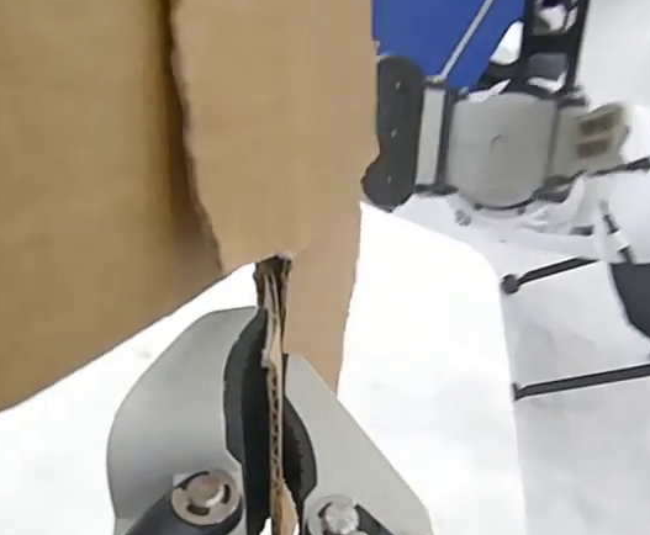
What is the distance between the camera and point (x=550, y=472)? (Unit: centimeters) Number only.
147.7
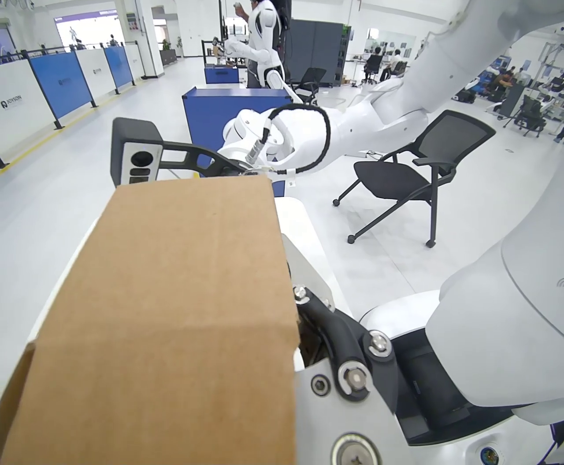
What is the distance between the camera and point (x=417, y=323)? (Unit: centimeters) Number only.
71.6
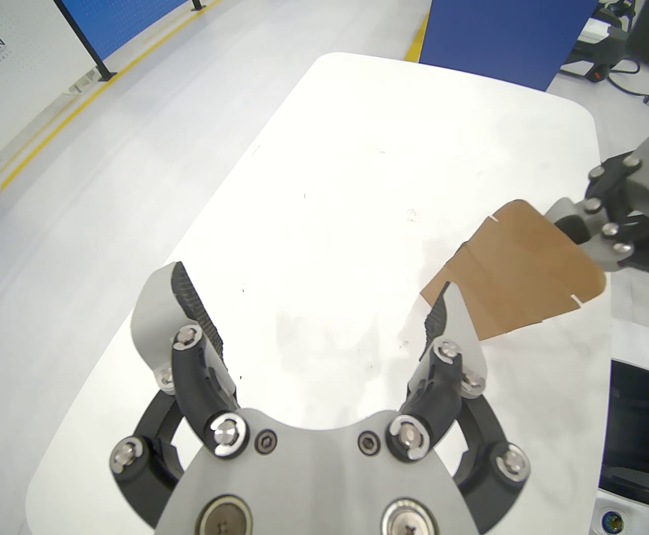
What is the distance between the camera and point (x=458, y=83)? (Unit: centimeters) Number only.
47.5
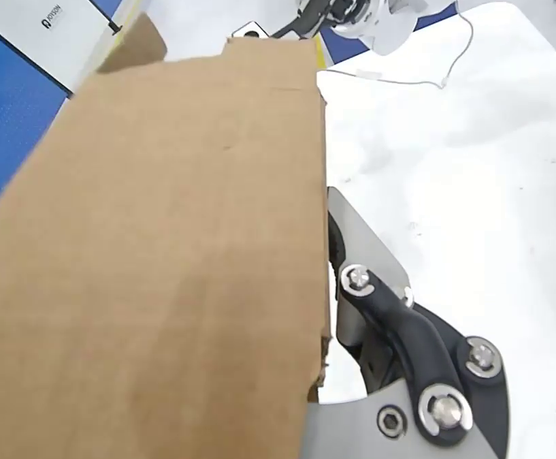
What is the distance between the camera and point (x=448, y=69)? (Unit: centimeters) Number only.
49.3
